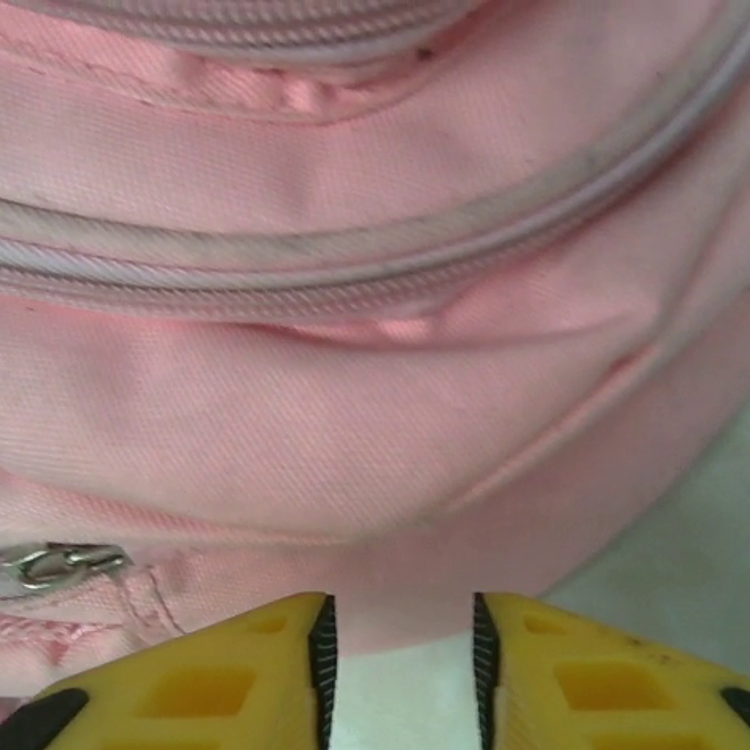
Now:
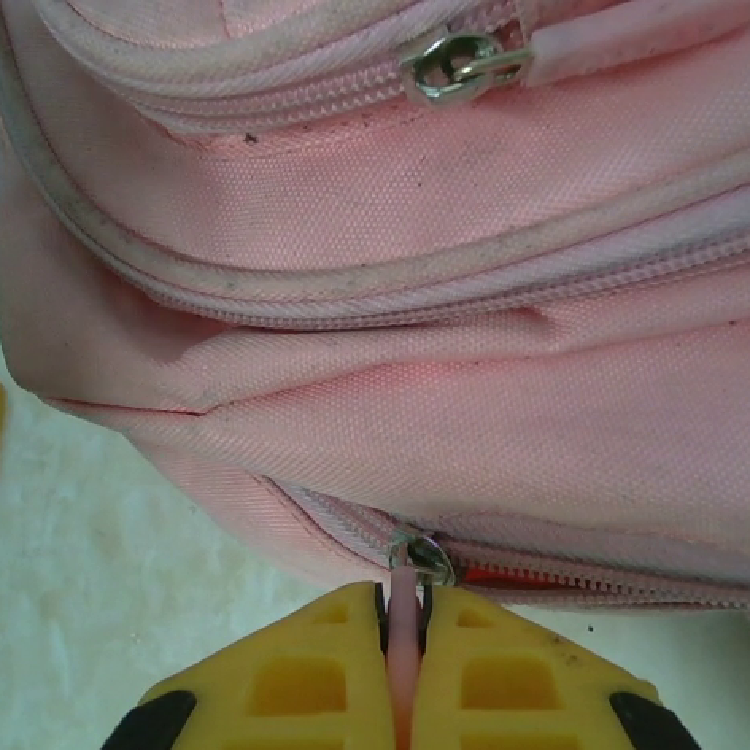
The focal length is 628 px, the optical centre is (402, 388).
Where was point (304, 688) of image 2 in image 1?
on the gripper
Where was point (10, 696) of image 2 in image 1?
out of view
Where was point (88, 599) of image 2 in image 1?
out of view
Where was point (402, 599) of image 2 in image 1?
on the gripper
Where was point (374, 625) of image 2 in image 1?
on the gripper
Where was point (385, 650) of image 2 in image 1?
on the gripper
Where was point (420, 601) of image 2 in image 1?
on the gripper
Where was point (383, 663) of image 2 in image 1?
on the gripper
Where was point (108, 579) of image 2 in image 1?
out of view
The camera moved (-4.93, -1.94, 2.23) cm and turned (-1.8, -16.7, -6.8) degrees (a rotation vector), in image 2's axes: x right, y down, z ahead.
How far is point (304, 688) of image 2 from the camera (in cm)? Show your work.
Match in image 1: it moves with the camera, so can't triangulate
Estimated depth ≈ 7.2 cm
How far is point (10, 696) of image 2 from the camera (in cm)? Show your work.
Match in image 1: out of view, so can't triangulate
Estimated depth ≈ 24.1 cm
